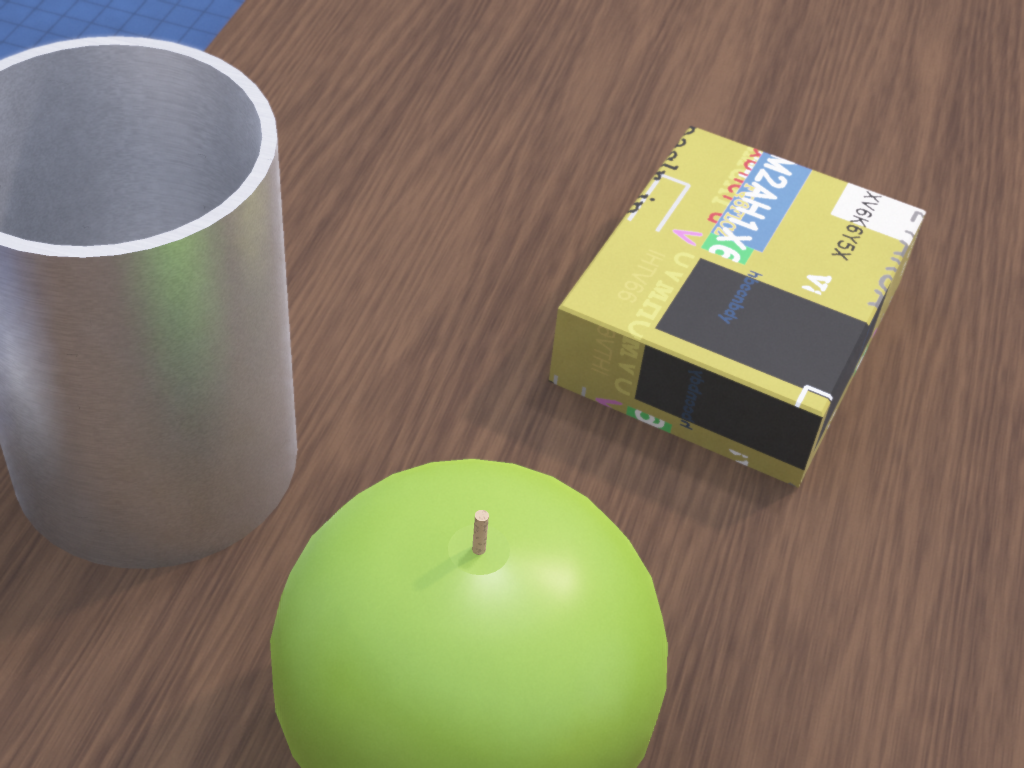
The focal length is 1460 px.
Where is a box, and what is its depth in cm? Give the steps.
Location: (735, 302)
Edge pixels: (607, 241), (865, 351)
Span in pixels = √((865 − 607)² + (351 − 241)²) = 280 px
Physical span ≈ 7.3 cm
Depth = focal length × physical span / span in pixels = 1460 × 7.3 / 280 = 38.1 cm
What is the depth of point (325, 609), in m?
0.27
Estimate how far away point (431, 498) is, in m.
0.28
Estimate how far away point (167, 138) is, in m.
0.33
